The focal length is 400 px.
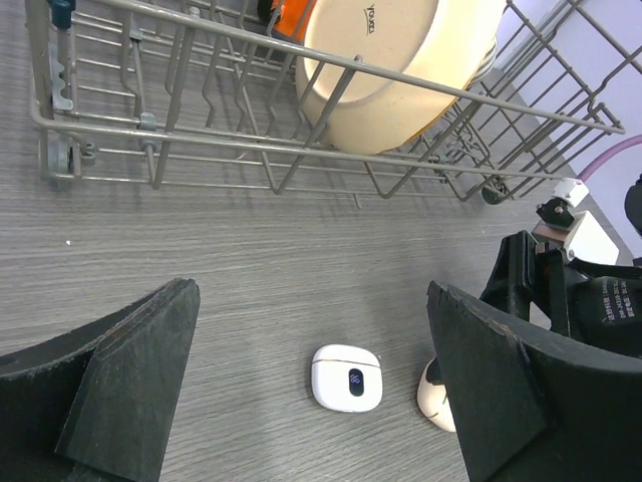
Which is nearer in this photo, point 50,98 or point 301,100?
point 50,98

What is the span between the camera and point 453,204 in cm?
48.5

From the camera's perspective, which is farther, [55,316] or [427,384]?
[427,384]

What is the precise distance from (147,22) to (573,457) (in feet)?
1.49

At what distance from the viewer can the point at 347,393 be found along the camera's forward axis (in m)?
0.26

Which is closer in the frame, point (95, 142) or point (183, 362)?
point (183, 362)

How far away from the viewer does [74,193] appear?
0.887 ft

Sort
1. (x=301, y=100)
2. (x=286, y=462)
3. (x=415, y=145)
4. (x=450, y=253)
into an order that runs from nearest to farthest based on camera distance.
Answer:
(x=286, y=462) < (x=301, y=100) < (x=450, y=253) < (x=415, y=145)

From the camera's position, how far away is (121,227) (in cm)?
27.3

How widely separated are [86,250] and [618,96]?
86.8cm

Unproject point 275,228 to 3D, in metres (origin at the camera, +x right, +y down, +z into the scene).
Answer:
(-0.040, -0.012, 0.335)

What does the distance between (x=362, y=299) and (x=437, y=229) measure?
0.15 m

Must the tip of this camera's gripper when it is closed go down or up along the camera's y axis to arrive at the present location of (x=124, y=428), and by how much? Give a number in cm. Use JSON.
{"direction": "down", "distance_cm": 2.6}

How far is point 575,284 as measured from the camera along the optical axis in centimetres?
25.5

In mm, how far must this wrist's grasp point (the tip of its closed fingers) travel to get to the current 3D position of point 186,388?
138

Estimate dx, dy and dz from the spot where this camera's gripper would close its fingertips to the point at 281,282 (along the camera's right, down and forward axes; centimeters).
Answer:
(-2.9, 1.3, 16.1)

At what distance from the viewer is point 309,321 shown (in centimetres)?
30.3

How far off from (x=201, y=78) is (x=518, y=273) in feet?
1.09

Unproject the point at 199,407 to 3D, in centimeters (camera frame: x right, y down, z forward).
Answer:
(-7.4, 9.9, 23.7)

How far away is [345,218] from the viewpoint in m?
0.38

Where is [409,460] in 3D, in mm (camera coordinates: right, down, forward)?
(63, 156, 281)

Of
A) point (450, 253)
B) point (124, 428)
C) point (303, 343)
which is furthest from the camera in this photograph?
point (450, 253)

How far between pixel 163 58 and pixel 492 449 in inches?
15.89

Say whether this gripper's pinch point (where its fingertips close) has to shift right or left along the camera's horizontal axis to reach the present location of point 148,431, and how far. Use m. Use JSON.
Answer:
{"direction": "left", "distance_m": 0.044}

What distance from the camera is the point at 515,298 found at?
0.831ft

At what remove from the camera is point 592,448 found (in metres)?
0.06

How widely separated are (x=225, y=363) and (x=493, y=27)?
0.28 meters
